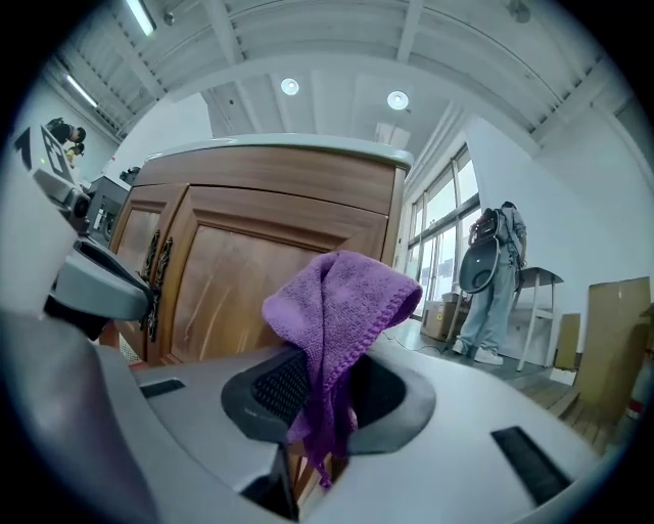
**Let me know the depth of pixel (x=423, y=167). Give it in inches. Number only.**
156.8

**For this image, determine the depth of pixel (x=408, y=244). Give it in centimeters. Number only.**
499.6

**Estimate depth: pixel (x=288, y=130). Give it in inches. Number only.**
156.4

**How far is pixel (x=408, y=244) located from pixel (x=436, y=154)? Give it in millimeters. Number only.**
2973

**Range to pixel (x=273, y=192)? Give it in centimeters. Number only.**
15.5

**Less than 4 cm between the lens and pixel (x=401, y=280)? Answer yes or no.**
No

